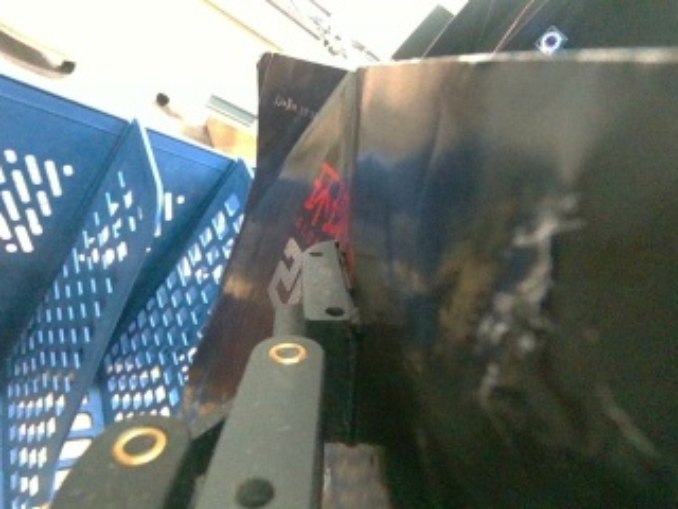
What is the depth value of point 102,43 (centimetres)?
The depth is 145.5 centimetres.
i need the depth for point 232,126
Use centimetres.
About 184.6 centimetres.
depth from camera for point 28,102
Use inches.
About 9.3 inches.
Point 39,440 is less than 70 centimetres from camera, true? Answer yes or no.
Yes.
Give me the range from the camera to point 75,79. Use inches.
Looks like 71.2 inches.
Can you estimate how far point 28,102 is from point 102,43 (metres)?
About 1.497 metres.
